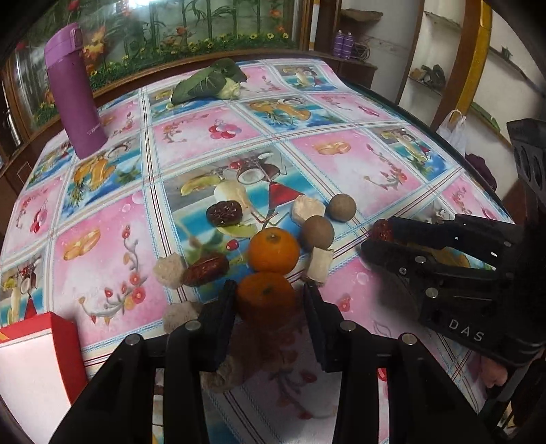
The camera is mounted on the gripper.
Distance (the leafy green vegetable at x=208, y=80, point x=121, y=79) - 93.8 cm.
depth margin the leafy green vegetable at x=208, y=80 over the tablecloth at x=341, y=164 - 6.8 cm.
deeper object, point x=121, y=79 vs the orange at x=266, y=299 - Point x=121, y=79.
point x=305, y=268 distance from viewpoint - 14.2 cm.
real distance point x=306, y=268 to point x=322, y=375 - 6.9 cm.
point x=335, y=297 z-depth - 13.0 cm.
